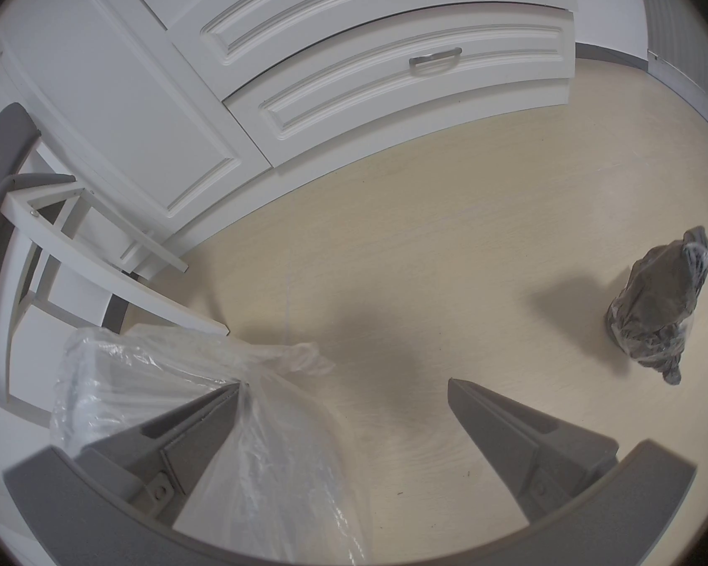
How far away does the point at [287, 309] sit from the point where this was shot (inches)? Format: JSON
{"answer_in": 13.4}
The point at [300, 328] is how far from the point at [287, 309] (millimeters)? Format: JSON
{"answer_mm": 45}
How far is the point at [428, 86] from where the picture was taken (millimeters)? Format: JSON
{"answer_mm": 319}
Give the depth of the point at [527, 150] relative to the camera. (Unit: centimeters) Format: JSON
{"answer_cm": 30.5}
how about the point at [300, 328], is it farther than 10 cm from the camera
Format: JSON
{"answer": true}
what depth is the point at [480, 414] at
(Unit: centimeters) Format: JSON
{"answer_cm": 6.8}
